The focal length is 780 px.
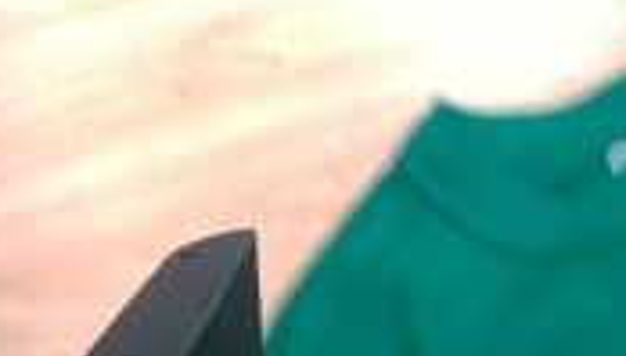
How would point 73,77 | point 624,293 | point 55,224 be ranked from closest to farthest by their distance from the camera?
1. point 624,293
2. point 55,224
3. point 73,77

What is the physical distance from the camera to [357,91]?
0.225 metres

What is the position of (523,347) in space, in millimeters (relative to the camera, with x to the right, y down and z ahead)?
(46, 37, 165)

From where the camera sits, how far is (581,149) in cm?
19.8

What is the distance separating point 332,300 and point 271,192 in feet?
0.129

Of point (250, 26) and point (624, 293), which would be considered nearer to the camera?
point (624, 293)

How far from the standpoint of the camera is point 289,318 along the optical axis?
17.6 cm

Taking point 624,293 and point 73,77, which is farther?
point 73,77

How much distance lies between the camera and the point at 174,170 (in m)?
0.213

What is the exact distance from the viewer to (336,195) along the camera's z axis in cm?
20.2

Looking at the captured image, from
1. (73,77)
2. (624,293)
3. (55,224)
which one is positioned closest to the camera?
(624,293)

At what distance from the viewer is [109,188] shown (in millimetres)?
211

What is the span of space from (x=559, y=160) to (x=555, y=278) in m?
0.036

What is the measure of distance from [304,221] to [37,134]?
8.2 centimetres

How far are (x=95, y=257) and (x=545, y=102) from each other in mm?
126

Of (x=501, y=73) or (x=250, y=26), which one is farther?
(x=250, y=26)

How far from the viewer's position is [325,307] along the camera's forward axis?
0.177m

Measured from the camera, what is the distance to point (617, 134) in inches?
7.87

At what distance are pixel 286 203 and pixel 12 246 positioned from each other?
0.069 m

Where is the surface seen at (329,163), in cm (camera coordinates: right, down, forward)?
(0.5, -0.3, 20.9)

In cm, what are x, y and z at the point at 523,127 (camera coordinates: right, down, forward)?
(5.6, -1.3, 20.5)

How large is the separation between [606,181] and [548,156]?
0.053ft

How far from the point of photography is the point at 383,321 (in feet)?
0.567
